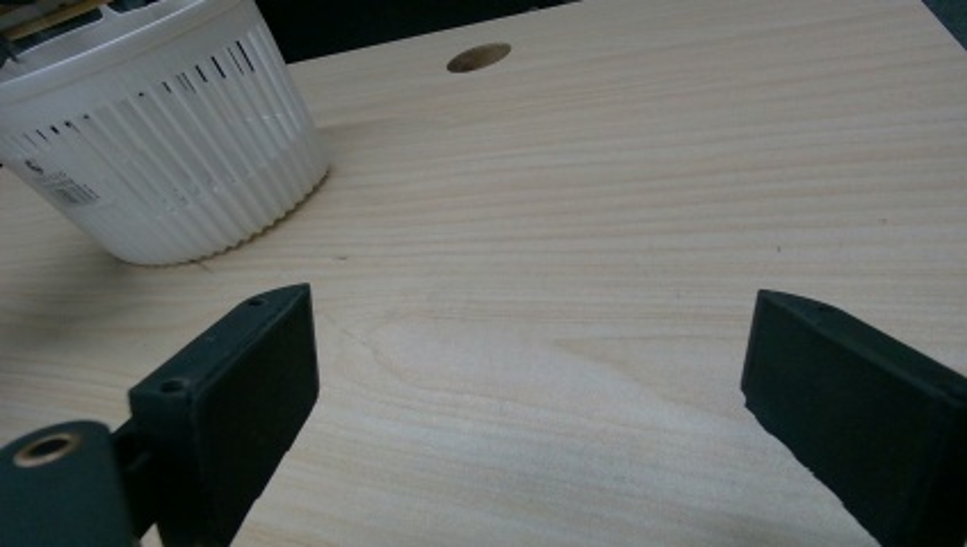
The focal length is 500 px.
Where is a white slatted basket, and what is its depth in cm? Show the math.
Pixel: (158, 135)
Edges: (40, 191), (285, 69)
Size in pixels = sqrt((285 - 40)^2 + (191 - 69)^2) = 274 px
True size: about 12.5 cm
Distance = focal length * true size / size in pixels = 500 * 12.5 / 274 = 22.8 cm
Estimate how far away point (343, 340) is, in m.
0.184
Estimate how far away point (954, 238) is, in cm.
14.2
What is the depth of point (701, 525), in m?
0.108
